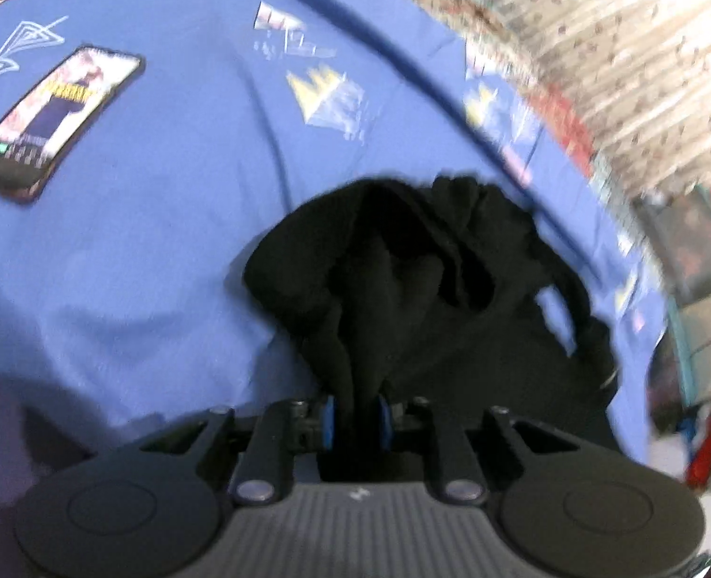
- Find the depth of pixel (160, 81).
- 0.216 m
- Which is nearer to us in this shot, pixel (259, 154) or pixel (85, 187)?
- pixel (85, 187)
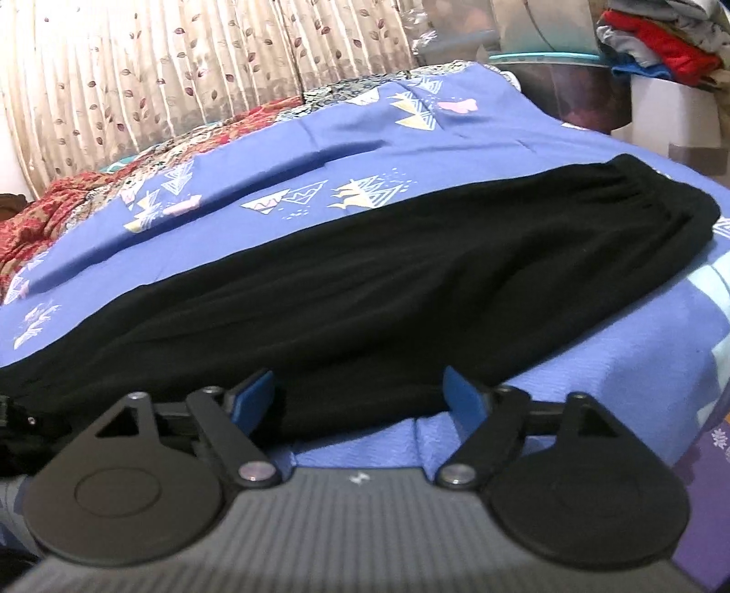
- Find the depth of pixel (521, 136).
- 0.390 m
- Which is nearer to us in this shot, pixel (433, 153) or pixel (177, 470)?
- pixel (177, 470)
